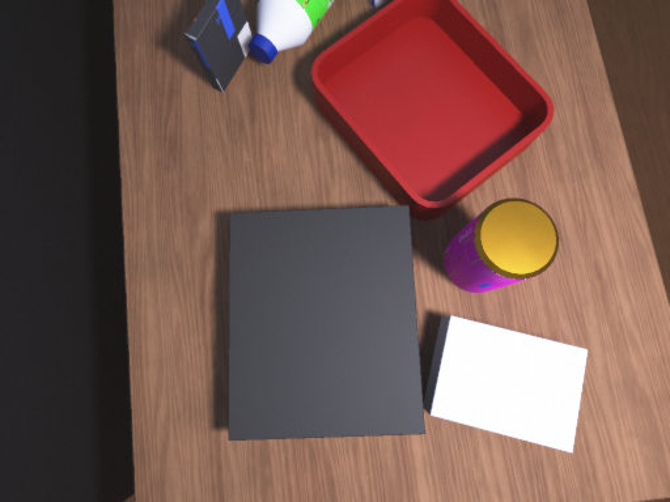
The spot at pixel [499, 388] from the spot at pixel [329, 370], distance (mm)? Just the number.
154
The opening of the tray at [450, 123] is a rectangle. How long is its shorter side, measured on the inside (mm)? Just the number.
164
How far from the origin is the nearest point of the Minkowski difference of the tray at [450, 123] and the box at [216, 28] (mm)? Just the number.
92
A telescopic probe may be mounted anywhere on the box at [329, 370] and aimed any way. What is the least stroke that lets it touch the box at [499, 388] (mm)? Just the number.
5
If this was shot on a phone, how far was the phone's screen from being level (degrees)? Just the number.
11
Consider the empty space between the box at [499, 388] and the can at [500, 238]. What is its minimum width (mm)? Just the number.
32
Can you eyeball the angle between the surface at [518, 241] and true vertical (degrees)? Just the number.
90
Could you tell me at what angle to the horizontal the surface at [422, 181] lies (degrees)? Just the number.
0
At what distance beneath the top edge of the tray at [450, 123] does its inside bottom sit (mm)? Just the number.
43
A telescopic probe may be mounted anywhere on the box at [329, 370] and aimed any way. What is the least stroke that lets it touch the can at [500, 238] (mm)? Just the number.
37
